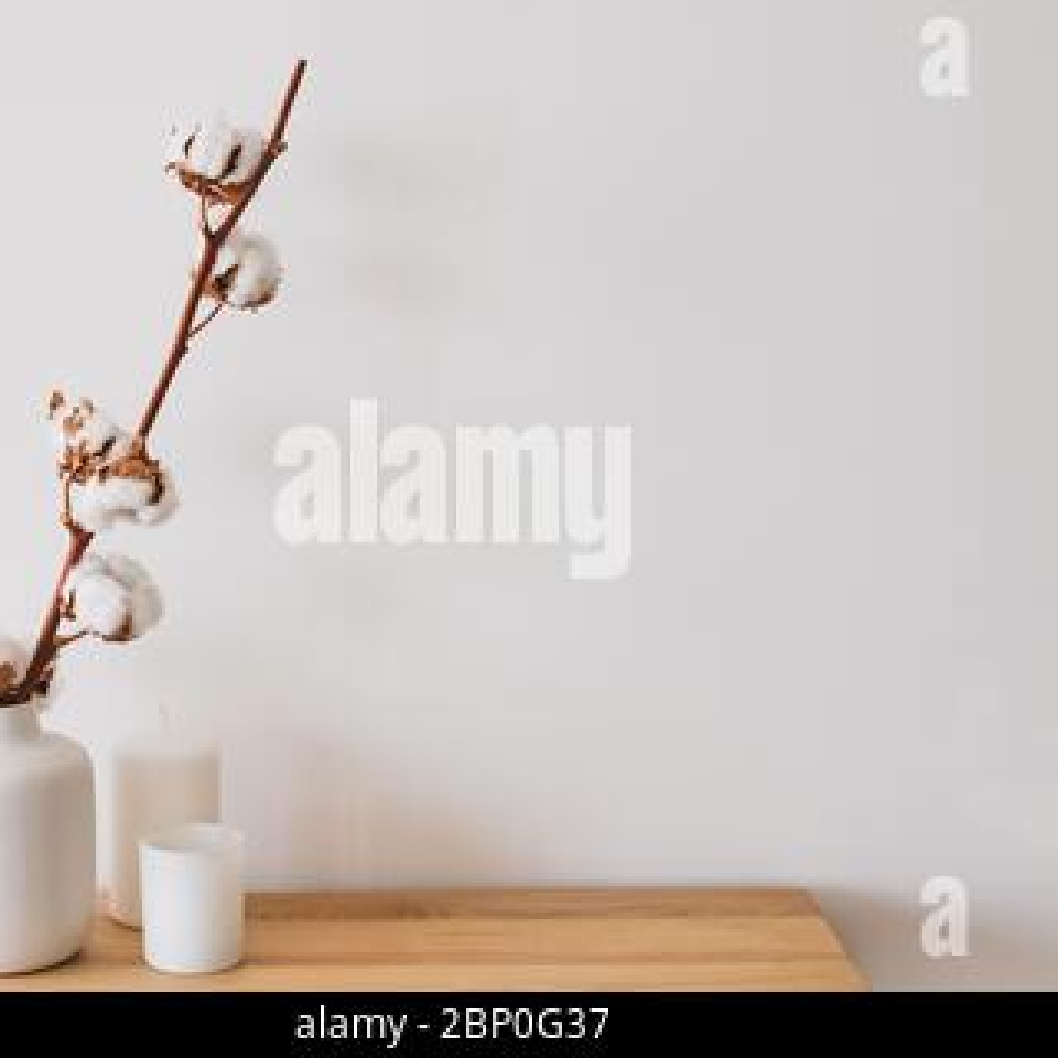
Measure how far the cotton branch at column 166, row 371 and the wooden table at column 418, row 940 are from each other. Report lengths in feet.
1.3 feet
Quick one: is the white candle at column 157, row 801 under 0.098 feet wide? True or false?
False
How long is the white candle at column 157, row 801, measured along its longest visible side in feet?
0.4 feet
